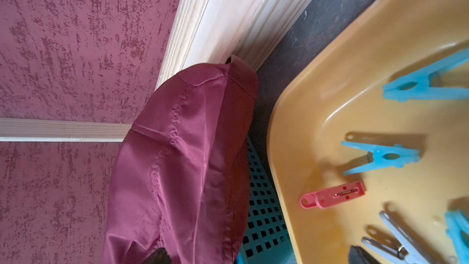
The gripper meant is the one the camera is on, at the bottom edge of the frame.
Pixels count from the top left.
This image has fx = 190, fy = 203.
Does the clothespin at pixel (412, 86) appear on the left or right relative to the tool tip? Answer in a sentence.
From the hand's current position, the clothespin at pixel (412, 86) is to the right.
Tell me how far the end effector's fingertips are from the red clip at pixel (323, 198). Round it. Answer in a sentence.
The Euclidean distance from the gripper fingertips to the red clip at pixel (323, 198) is 7 centimeters.
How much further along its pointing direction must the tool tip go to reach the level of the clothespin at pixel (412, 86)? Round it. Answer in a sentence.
The clothespin at pixel (412, 86) lies ahead of the gripper tips, along the gripper axis, by 8 centimeters.
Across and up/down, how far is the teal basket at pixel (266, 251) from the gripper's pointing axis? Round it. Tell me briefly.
You'd move 1 centimeter to the right and 7 centimeters down.
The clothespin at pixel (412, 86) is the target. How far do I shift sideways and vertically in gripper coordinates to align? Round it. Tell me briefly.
The gripper should go 11 centimeters right and 7 centimeters up.
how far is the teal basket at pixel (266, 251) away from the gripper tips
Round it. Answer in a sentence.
The teal basket at pixel (266, 251) is located 9 centimeters from the end effector's fingertips.
